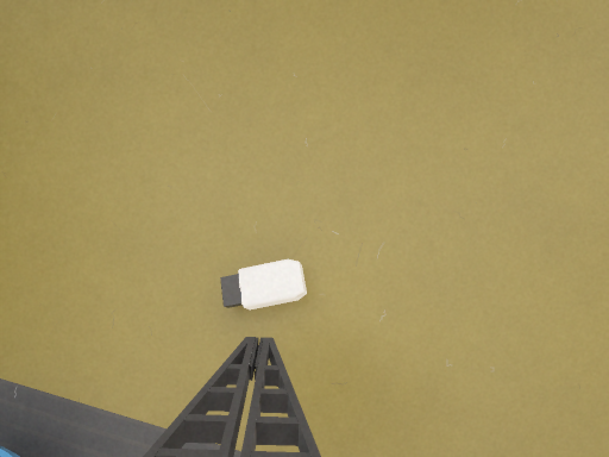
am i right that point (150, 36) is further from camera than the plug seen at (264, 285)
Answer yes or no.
yes
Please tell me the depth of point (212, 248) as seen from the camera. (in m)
0.266 meters
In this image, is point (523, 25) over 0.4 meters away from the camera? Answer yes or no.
no
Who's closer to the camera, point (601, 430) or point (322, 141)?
point (601, 430)
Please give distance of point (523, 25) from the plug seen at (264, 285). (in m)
0.254 meters
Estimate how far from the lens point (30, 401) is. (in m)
0.253 meters
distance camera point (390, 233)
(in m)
0.252 meters
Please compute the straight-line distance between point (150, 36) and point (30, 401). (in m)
0.280 meters
